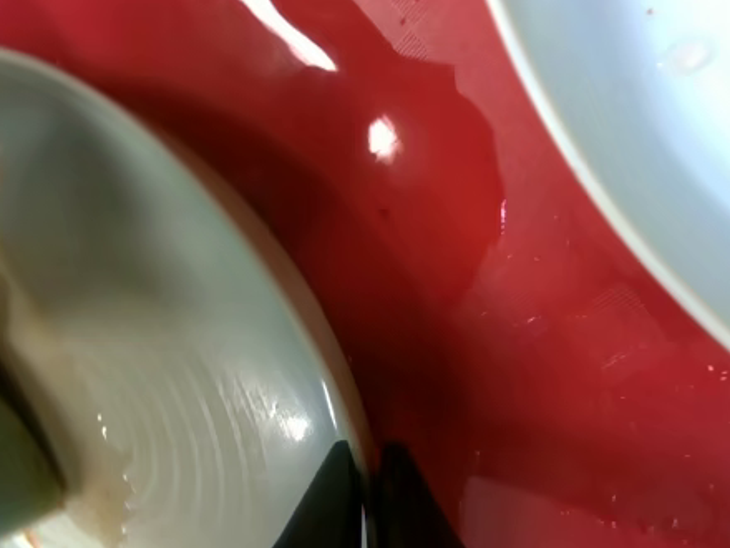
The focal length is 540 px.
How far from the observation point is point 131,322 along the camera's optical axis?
115 mm

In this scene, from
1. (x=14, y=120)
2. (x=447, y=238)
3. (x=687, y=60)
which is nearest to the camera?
(x=687, y=60)

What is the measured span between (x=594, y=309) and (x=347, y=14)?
6.2cm

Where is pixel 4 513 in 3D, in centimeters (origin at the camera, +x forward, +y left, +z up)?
(13.3, 8.9, -5.9)

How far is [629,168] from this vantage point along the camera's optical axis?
75 millimetres

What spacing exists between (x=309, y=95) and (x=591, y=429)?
74 mm

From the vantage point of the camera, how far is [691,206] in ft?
0.24

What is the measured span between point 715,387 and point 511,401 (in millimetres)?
30

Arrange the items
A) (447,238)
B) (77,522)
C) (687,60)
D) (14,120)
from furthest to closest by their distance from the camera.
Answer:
(77,522) → (14,120) → (447,238) → (687,60)

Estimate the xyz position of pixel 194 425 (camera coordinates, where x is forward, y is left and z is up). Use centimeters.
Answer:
(11.4, 3.6, -3.2)

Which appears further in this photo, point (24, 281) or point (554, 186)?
point (24, 281)

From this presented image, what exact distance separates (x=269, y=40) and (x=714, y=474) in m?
0.10

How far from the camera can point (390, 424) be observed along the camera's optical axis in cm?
10.4

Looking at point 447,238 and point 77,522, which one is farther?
point 77,522

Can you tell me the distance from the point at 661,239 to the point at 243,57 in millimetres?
77

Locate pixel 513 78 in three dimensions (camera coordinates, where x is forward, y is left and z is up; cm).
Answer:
(8.0, -2.2, 2.9)

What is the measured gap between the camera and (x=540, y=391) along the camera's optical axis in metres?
0.09

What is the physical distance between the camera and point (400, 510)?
67 millimetres

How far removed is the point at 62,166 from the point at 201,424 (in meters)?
0.06

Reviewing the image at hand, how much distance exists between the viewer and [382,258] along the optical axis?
9.6 cm

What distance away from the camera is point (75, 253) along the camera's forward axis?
0.12 meters

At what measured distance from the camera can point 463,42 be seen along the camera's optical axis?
0.08 m

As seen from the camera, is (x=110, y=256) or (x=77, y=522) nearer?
(x=110, y=256)
